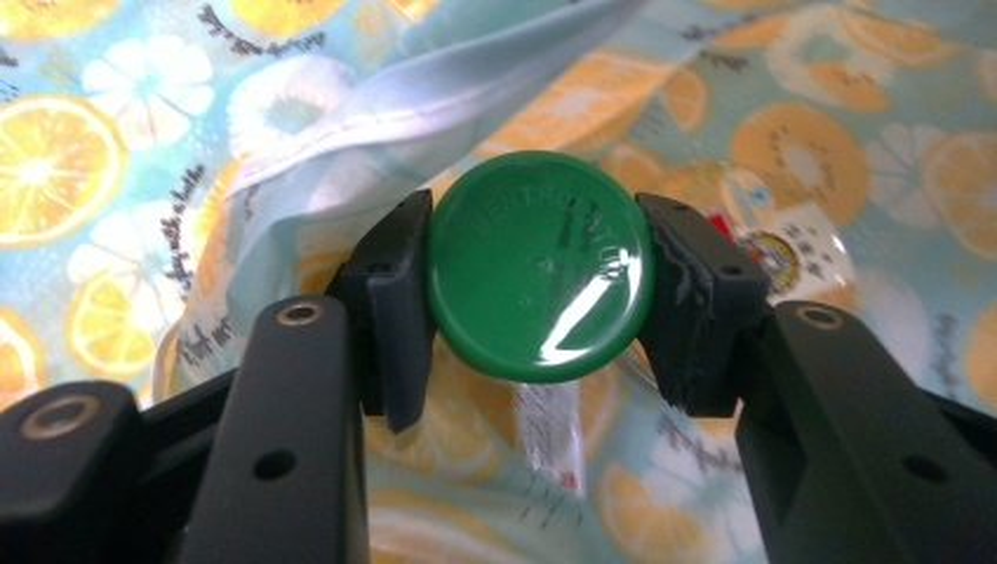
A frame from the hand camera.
- The round green lid: how wide?
- about 3.7 cm
- Camera-to-round green lid range?
- about 8.0 cm
